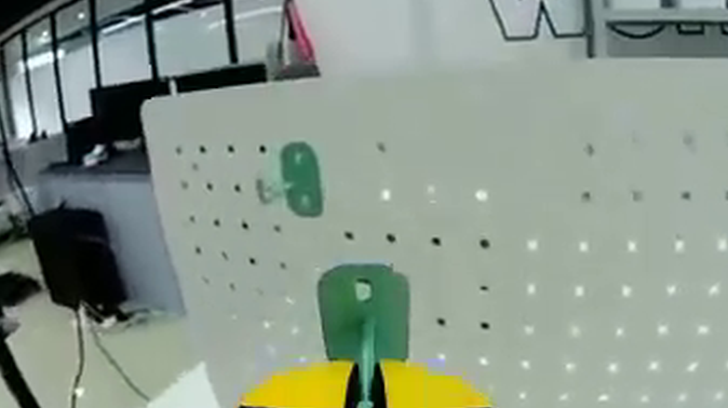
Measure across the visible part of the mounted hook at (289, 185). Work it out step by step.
Real size ≈ 4.1 cm
Opposite edges: (289, 143), (289, 210)
Size in the image = 210 − 143 = 67 px
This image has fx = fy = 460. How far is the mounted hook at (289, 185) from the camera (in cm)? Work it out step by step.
Depth = focal length × real size ÷ size in the image = 460 × 4.1 ÷ 67 = 28.1 cm
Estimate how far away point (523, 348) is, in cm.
23.1
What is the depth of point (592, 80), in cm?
18.7
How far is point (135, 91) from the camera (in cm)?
258.6
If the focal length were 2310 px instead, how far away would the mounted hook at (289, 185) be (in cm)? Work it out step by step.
Depth = focal length × real size ÷ size in the image = 2310 × 4.1 ÷ 67 = 141.4 cm
